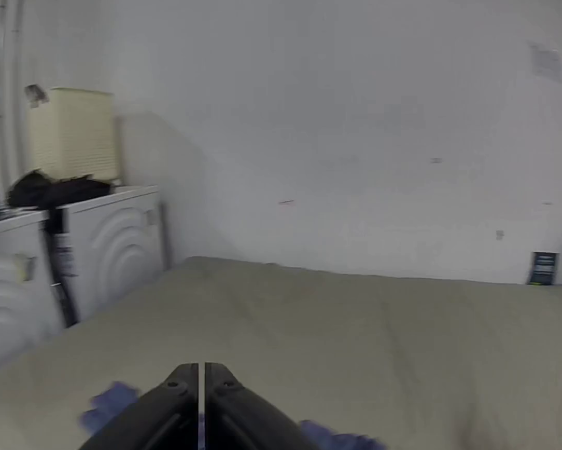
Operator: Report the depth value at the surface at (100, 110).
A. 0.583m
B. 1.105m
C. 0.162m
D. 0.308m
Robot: B
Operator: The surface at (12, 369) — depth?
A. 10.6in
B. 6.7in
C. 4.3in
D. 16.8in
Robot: D
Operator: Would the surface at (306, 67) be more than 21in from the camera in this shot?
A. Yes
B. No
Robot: A
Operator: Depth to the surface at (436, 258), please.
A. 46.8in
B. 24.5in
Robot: A
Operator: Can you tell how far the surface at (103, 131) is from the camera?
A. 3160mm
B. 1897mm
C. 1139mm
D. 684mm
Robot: C
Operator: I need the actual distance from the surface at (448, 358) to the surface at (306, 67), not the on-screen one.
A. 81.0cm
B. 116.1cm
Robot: B
